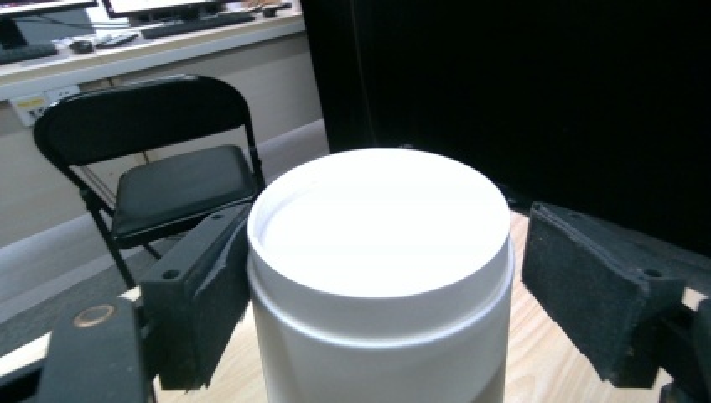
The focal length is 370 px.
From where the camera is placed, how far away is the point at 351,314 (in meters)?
0.067

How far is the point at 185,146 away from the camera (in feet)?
4.667

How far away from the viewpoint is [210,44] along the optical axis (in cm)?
135.3

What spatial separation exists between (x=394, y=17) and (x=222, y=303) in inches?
50.64

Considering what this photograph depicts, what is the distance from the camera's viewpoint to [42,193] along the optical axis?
3.956 feet

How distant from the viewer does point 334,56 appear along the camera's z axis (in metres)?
1.347

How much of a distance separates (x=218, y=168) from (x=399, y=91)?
2.206 ft

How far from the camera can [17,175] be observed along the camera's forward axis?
1.143 m

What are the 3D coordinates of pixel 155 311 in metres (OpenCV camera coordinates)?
(-0.037, 0.020, 0.067)

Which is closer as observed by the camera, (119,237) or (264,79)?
(119,237)

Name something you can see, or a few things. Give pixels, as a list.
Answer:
- top cup (383, 244)

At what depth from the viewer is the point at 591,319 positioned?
0.076 meters

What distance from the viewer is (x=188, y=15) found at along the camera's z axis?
1579 mm

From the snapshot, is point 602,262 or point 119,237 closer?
point 602,262

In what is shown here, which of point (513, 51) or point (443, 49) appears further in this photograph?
point (443, 49)

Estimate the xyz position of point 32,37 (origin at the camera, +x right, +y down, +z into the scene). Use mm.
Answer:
(-1222, -620, 1368)

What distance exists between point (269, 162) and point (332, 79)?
51.5 cm

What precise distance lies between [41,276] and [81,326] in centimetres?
168.2
